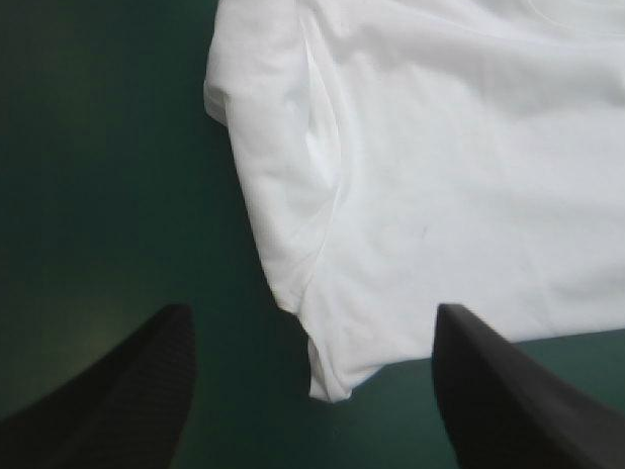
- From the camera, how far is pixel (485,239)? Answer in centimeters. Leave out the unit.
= 32.3
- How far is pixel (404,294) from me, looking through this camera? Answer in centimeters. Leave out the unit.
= 31.7
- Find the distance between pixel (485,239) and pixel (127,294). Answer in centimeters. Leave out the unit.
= 23.0
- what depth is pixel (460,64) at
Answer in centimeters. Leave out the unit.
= 33.3
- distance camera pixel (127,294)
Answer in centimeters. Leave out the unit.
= 31.9
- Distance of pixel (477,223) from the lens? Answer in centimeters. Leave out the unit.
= 32.4
